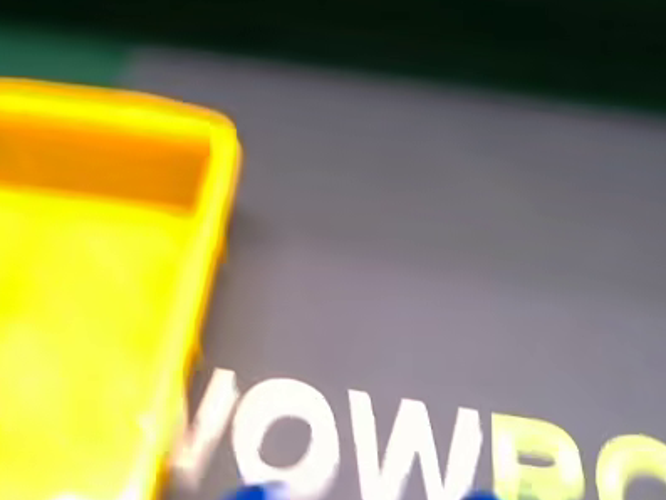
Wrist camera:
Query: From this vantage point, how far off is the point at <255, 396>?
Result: Its depth is about 25.8 cm.
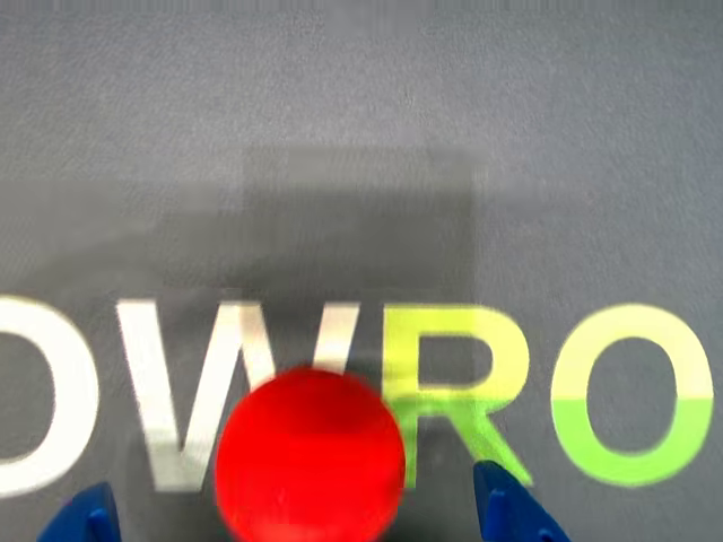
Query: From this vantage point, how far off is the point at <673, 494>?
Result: Its depth is about 9.6 cm.
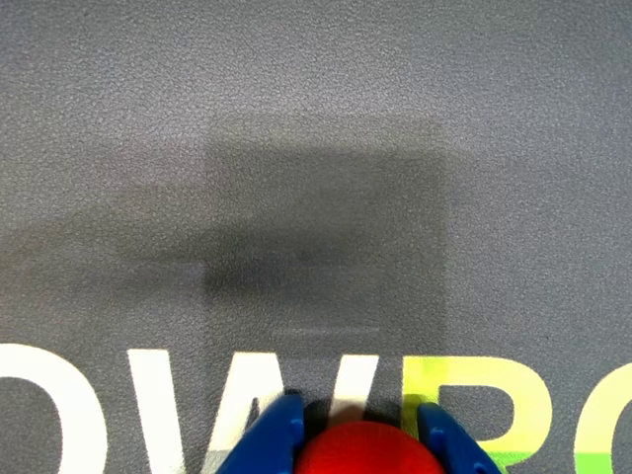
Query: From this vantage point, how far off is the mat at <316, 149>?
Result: Its depth is about 7.7 cm.
